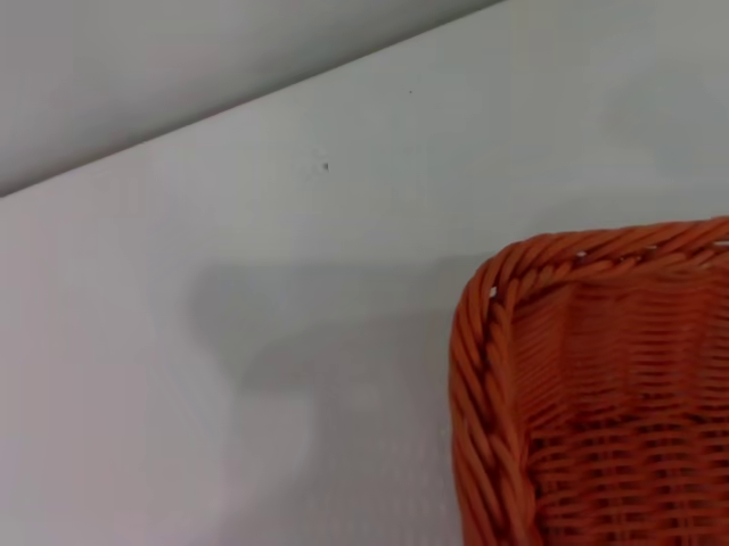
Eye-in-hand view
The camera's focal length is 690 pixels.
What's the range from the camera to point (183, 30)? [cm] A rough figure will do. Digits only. 29
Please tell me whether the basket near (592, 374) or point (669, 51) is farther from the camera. point (669, 51)
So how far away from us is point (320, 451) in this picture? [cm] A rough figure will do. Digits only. 26
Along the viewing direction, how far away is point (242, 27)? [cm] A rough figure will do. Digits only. 31
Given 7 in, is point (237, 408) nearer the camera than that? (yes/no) No
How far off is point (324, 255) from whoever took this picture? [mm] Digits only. 289
